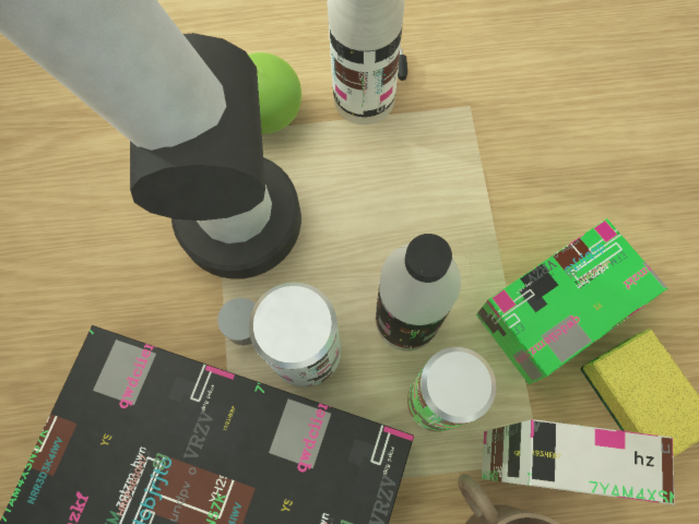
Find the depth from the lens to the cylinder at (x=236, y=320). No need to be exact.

~22 inches

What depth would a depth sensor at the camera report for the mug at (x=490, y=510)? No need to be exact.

~18 inches

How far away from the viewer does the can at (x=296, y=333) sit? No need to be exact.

~18 inches

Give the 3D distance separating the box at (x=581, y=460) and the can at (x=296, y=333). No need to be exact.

~8 inches

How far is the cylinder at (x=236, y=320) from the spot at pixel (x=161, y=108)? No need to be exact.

~10 inches

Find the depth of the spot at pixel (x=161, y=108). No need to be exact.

~14 inches

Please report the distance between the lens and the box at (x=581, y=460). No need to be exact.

~15 inches

